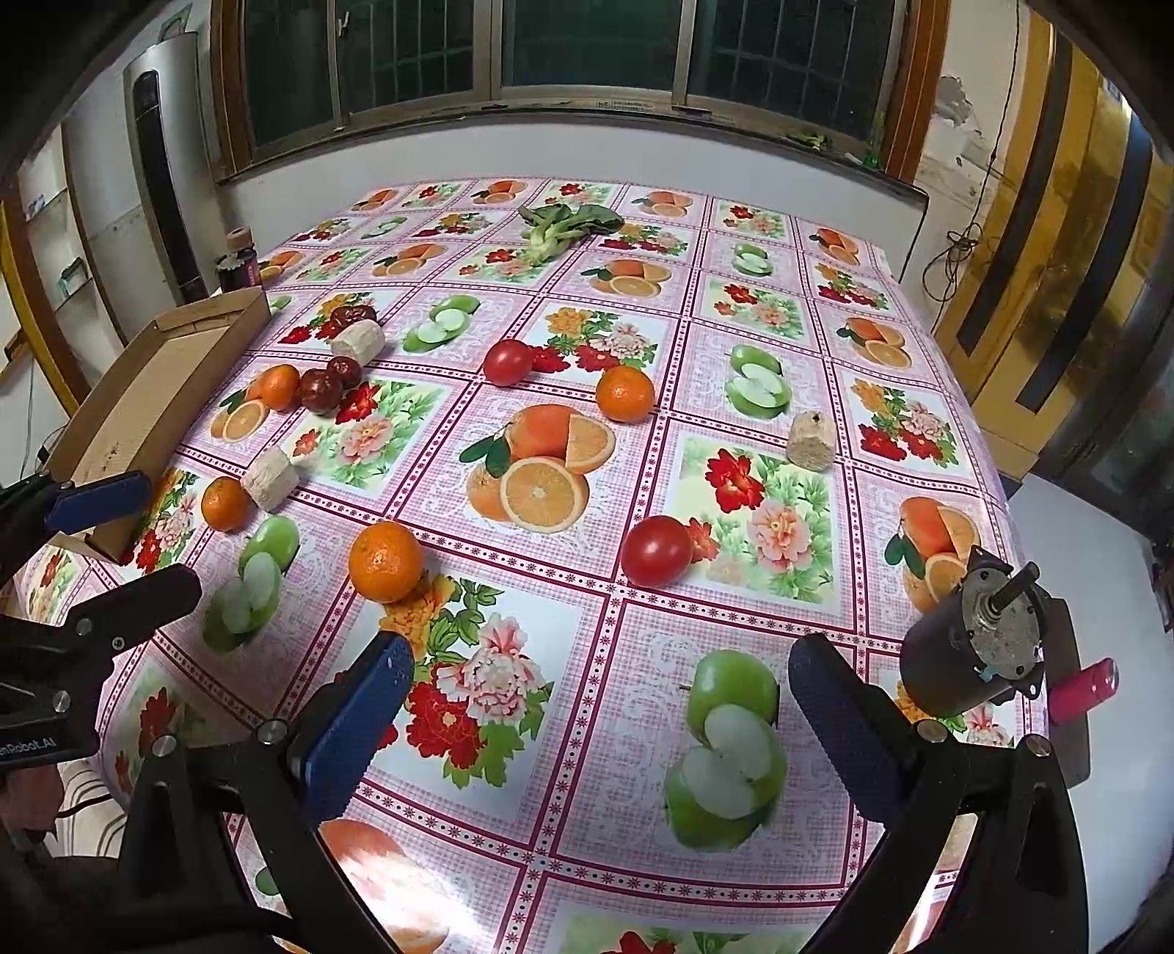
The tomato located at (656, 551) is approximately 3.3 centimetres in width.
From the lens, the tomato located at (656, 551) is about 19.0 centimetres away.
